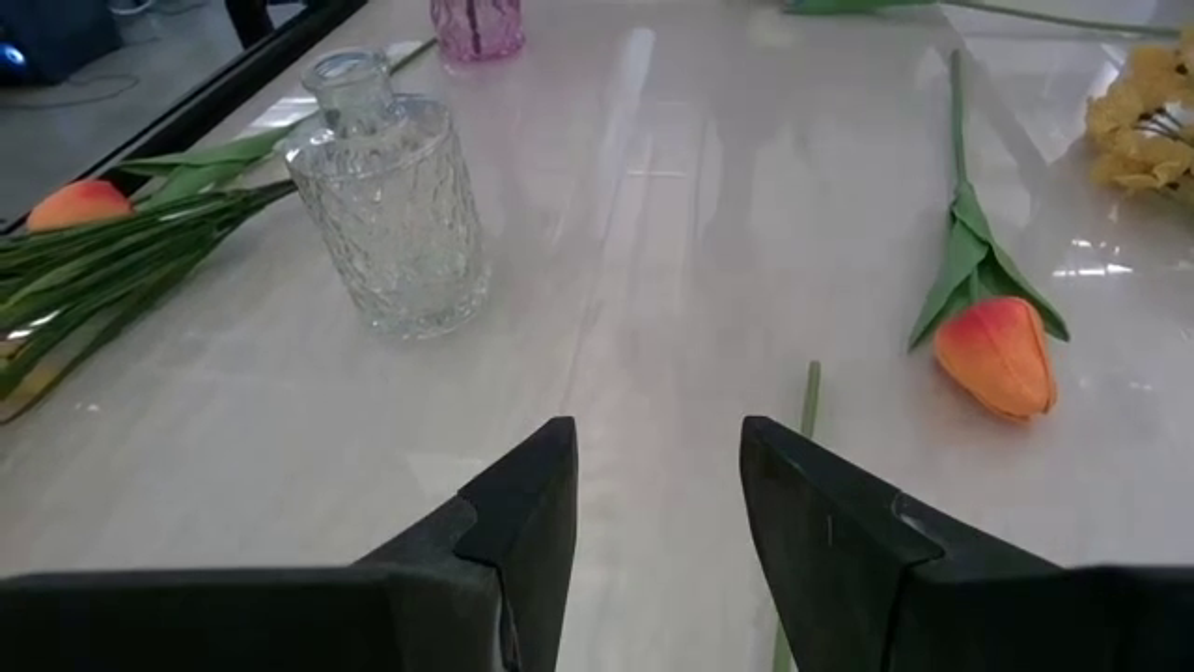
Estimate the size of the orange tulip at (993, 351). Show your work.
True size ≈ 4.3 cm
Edges: (974, 304), (1023, 421)
Apparent size = √((1023 − 974)² + (421 − 304)²) = 127 px
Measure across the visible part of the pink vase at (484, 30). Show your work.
True size ≈ 6.3 cm
Edges: (437, 30), (521, 30)
Apparent size = 521 − 437 = 84 px
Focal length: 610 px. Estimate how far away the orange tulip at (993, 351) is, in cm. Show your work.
Depth = focal length × true size ÷ apparent size = 610 × 4.3 ÷ 127 = 20.7 cm
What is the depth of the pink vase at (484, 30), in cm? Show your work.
Depth = focal length × true size ÷ apparent size = 610 × 6.3 ÷ 84 = 45.8 cm
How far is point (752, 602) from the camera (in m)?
0.181
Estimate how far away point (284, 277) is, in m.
0.300
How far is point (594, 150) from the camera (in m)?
0.363
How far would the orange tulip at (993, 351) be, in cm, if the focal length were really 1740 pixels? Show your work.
Depth = focal length × true size ÷ apparent size = 1740 × 4.3 ÷ 127 = 58.9 cm
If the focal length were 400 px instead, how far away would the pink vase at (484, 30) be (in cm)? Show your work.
Depth = focal length × true size ÷ apparent size = 400 × 6.3 ÷ 84 = 30.0 cm
